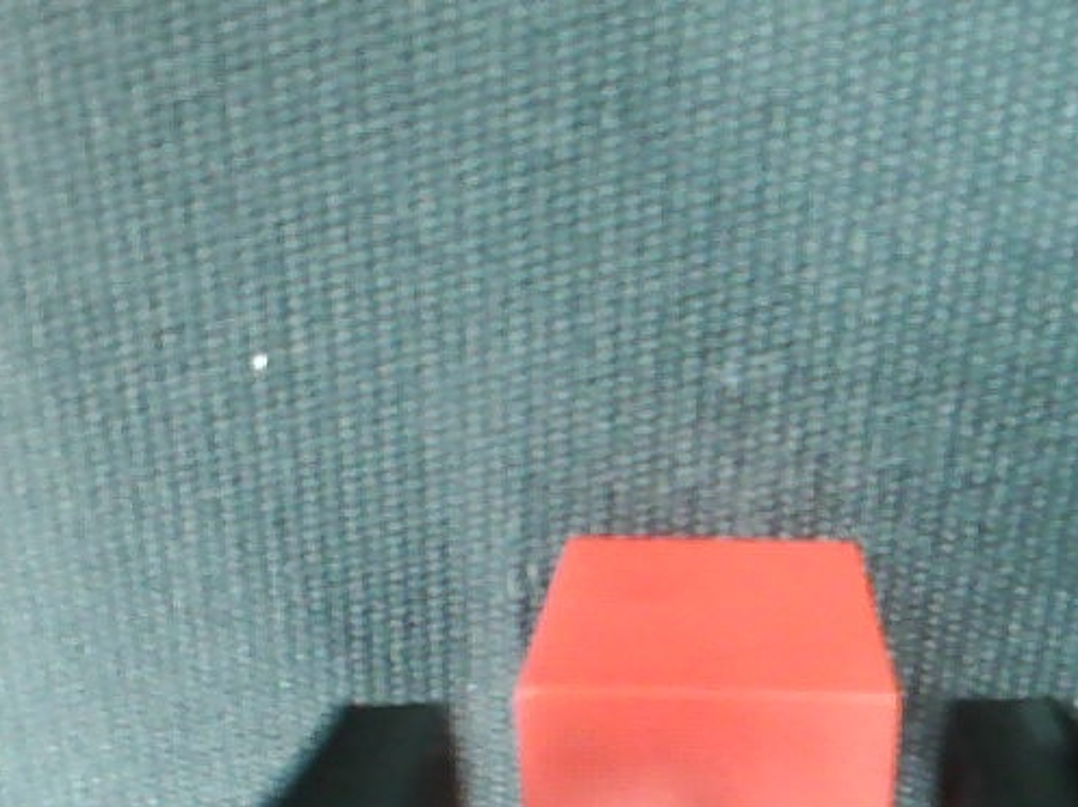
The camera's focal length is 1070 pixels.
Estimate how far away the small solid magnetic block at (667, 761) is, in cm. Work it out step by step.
Physical size ≈ 3.2 cm
Opposite edges: (521, 757), (894, 768)
Apparent size = √((894 - 521)² + (768 - 757)²) = 373 px
Distance = focal length × physical size / apparent size = 1070 × 3.2 / 373 = 9.2 cm
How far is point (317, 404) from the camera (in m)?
0.117
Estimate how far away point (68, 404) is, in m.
0.118
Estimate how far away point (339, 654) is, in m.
0.129
